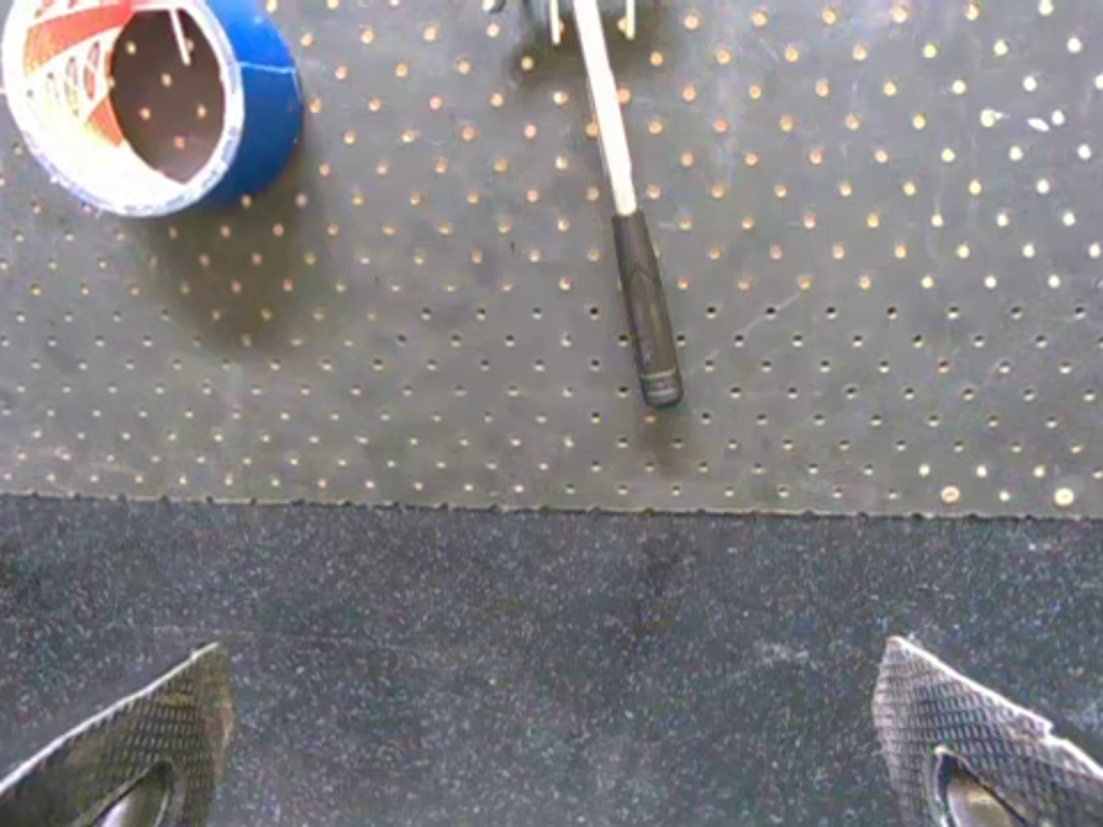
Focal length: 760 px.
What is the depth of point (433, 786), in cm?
25.1
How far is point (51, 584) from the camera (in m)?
0.351
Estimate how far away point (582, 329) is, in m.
0.339
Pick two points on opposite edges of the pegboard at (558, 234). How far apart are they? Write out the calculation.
Real size ≈ 20.6 cm
Edges: (558, 49), (558, 506)
Size in pixels = 506 - 49 = 457 px
